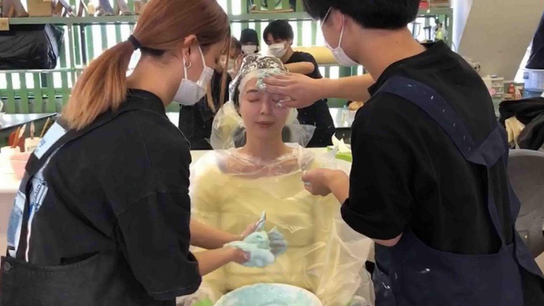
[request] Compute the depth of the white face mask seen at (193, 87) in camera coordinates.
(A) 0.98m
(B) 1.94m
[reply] (B) 1.94m
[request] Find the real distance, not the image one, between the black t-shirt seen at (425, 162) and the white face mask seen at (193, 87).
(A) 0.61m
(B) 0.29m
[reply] (A) 0.61m
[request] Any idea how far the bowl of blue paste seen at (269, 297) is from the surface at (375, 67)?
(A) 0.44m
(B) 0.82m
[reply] (B) 0.82m
